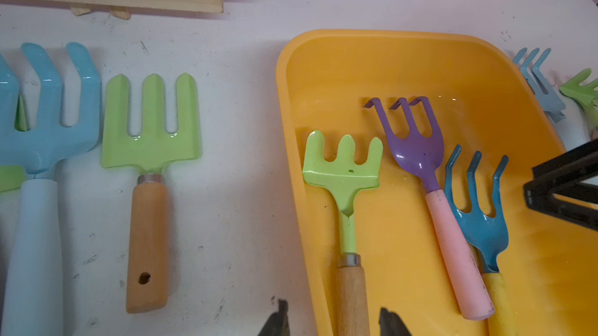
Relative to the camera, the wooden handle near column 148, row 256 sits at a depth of 181 mm.
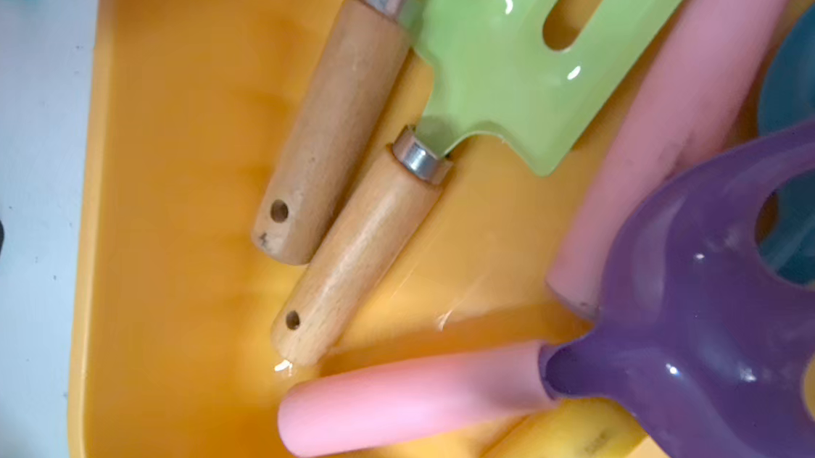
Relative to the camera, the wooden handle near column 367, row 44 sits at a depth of 144 mm.
